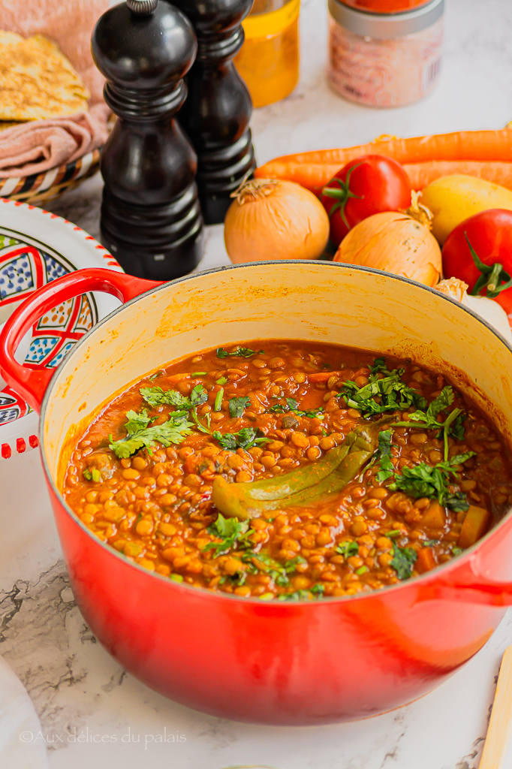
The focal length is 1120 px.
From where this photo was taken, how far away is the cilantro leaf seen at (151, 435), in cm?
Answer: 60.3
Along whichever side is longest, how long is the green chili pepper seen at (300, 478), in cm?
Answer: 9.8
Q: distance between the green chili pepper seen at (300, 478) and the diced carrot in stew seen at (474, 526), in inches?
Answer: 3.6
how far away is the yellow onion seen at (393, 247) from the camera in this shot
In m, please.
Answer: 0.707
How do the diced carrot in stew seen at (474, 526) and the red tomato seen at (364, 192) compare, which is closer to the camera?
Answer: diced carrot in stew
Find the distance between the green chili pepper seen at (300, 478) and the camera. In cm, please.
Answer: 57.9
